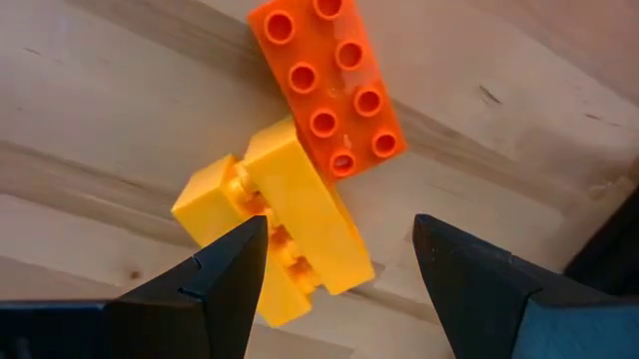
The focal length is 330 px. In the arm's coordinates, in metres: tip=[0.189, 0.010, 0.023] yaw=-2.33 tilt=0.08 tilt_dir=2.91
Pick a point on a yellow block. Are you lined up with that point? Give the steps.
Yellow block: pixel (285, 224)
Spot straight below the gripper: (348, 229)
Offset right in the image ~ -0.022 m
Offset up in the image ~ 0.003 m
Image right, in the arm's axes = (cos(yaw), sin(yaw)) = (cos(-2.33), sin(-2.33)) = (-0.688, -0.725)
Image up, in the arm's axes = (-sin(yaw), cos(yaw)) = (0.725, -0.688)
Move = offset right * image right + offset up * image up = -0.022 * (-0.688, -0.725) + 0.003 * (0.725, -0.688) = (0.017, 0.014) m
New position = tip + move = (0.189, 0.010) + (0.017, 0.014) = (0.206, 0.024) m
Length of the move = sqrt(0.017**2 + 0.014**2) = 0.022 m
Lined up (within 0.02 m)? 0.022 >= 0.02, so no
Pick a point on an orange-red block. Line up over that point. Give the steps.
Orange-red block: pixel (332, 85)
Spot straight below the gripper: (348, 229)
Offset right in the image ~ -0.006 m
Offset up in the image ~ 0.047 m
Image right, in the arm's axes = (cos(yaw), sin(yaw)) = (cos(-2.33), sin(-2.33)) = (-0.688, -0.725)
Image up, in the arm's axes = (-sin(yaw), cos(yaw)) = (0.725, -0.688)
Move = offset right * image right + offset up * image up = -0.006 * (-0.688, -0.725) + 0.047 * (0.725, -0.688) = (0.038, -0.028) m
New position = tip + move = (0.189, 0.010) + (0.038, -0.028) = (0.227, -0.018) m
Length of the move = sqrt(0.038**2 + (-0.028)**2) = 0.047 m
Lined up before the move (within 0.02 m)? 0.047 >= 0.02, so no
